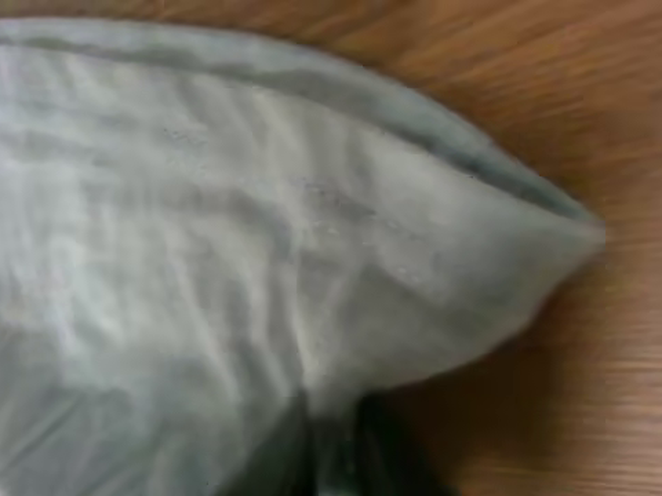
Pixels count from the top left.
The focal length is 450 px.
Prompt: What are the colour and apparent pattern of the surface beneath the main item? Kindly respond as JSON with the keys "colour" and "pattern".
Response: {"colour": "brown", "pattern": "wood grain"}

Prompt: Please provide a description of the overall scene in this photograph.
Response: A piece of pale grey, wrinkled fabric fills much of the view, with a folded edge along its top that narrows to a rounded point at the right. It rests on a brown surface with a wood-like grain. A dark, blurred shape is visible at the bottom edge of the image.

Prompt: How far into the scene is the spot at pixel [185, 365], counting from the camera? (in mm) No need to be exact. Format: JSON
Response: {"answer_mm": 114}

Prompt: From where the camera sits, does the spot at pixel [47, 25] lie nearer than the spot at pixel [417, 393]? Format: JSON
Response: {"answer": false}

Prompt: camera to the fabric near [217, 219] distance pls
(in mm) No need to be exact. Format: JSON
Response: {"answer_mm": 104}

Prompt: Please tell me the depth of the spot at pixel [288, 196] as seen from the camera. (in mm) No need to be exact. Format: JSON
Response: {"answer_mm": 94}

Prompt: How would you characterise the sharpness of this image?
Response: Blurry, with little fine detail

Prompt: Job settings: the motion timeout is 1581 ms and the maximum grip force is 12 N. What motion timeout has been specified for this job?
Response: 1581 ms

